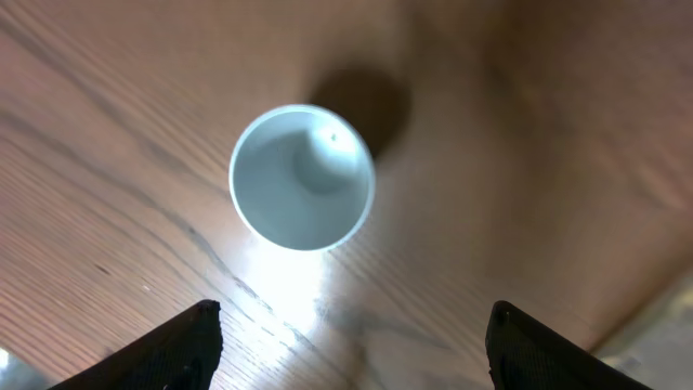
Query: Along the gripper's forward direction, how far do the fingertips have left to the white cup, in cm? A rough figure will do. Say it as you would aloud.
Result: Seventeen centimetres
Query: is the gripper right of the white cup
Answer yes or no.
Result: Yes
